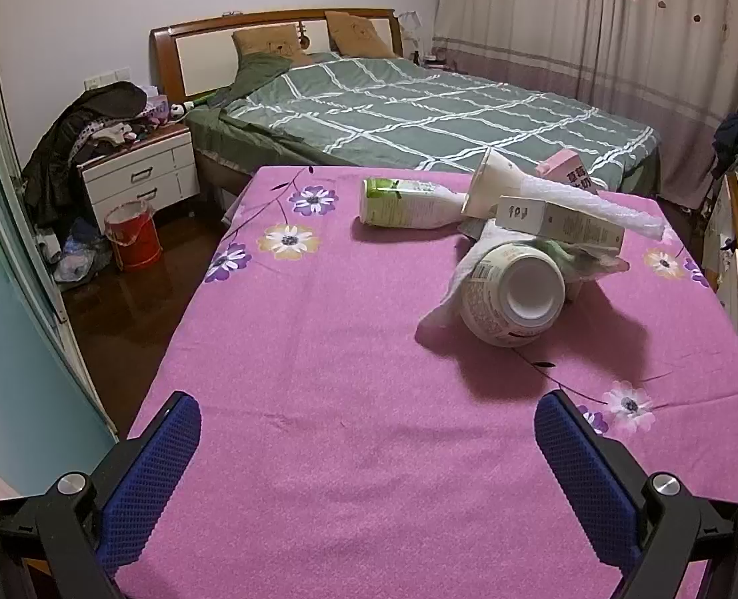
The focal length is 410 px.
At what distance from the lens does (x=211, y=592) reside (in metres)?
0.180

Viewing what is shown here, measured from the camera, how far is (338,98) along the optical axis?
1.821 meters

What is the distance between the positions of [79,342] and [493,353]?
1587mm

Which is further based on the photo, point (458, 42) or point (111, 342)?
point (458, 42)

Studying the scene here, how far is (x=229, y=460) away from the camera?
252mm

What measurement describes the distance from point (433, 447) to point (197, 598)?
0.184 m

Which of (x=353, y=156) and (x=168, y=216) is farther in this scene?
(x=168, y=216)

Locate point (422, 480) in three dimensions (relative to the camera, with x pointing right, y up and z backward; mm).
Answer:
(35, -118, -247)

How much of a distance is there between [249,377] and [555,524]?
249 millimetres

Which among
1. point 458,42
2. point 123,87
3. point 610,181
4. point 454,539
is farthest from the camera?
point 458,42

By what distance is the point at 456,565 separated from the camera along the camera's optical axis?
7.90 inches

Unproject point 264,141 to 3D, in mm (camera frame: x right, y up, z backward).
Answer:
(-398, 600, -1445)

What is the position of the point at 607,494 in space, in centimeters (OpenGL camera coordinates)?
(5.1, -4.2, -7.0)

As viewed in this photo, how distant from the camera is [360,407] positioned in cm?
29.2

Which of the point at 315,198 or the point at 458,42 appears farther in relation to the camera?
the point at 458,42

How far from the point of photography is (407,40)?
2.925 metres

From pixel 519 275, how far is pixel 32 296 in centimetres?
94.3

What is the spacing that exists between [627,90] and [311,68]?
2.233 metres

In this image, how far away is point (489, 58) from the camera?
114.19 inches

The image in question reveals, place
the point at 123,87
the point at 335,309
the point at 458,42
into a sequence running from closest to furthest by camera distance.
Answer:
the point at 335,309 → the point at 123,87 → the point at 458,42

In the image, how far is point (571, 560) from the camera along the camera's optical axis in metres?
0.194

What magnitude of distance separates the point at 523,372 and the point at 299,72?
7.031 feet

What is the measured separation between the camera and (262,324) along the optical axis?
35.8 centimetres
